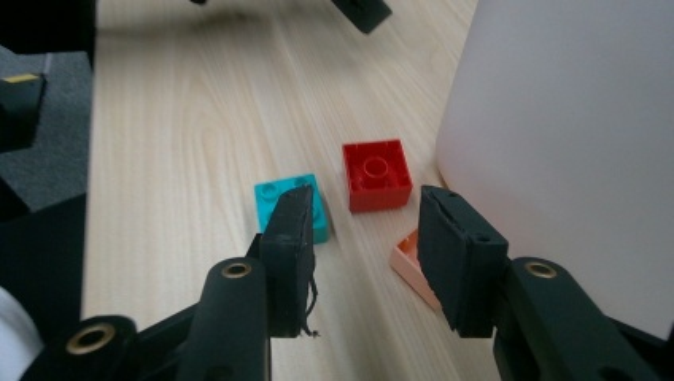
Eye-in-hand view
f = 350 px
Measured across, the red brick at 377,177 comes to 31 millimeters.
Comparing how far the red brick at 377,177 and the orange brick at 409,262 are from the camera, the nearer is the orange brick.
